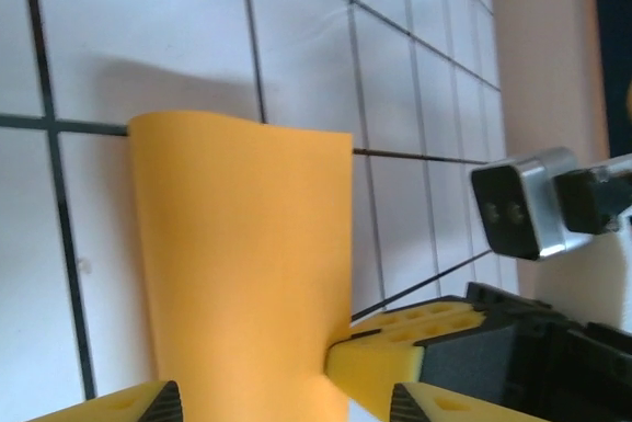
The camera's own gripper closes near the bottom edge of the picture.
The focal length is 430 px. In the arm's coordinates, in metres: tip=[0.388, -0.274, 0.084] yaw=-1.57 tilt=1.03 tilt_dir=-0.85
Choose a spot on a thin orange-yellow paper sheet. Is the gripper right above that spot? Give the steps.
Thin orange-yellow paper sheet: at (243, 202)
Where the gripper would land: (107, 369)
Gap right in the image ≈ 0.028 m
Gap up in the image ≈ 0.055 m
Image right, in the arm's axes = (cos(yaw), sin(yaw)) = (cos(-1.57), sin(-1.57)) = (0.001, -1.000)
Image up, in the arm's axes = (-sin(yaw), cos(yaw)) = (1.000, 0.001)
Move = gap right × image right + gap up × image up = 0.028 × (0.001, -1.000) + 0.055 × (1.000, 0.001) = (0.055, -0.028) m
Goal = tip + move = (0.388, -0.274) + (0.055, -0.028) = (0.443, -0.302) m
Distance to move = √(0.055² + (-0.028)²) = 0.062 m
Lined up (within 0.02 m)? 0.062 ≥ 0.02, so no
